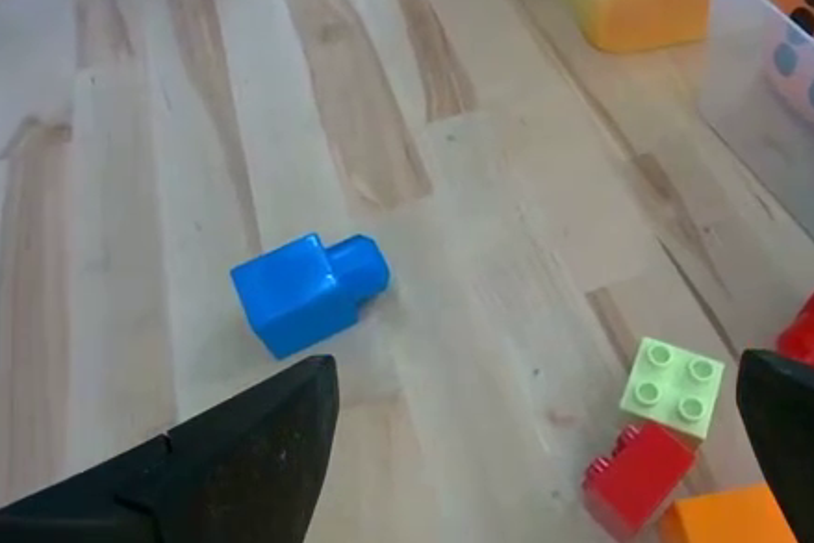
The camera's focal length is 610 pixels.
> In pixel coordinates where y counts downward from the top row, which of the blue block at <306, 284> or the light green block at <674, 382> has the smaller y value?
The blue block.
> Switching this landscape shot to portrait by rotating it 90 degrees to the right, is the blue block at <306, 284> above or below the light green block at <674, 382>?
Above.
> Does nudging the red block at <633, 479> on its right side, as the camera sees it, move it closer or farther, relative to the blue block at <306, 284>?
Closer.
> Sorting the red block at <633, 479> and the blue block at <306, 284> by pixel row counted from the top, smallest first, which ends up first in the list: the blue block at <306, 284> or the red block at <633, 479>?
The blue block.
> If this photo were flipped horizontally, which side would the red block at <633, 479> be on, left or right?
Left.
> If the wrist camera were remounted upside down, on which side of the gripper would the light green block at <674, 382> show up in its photos, left or right?
Left.
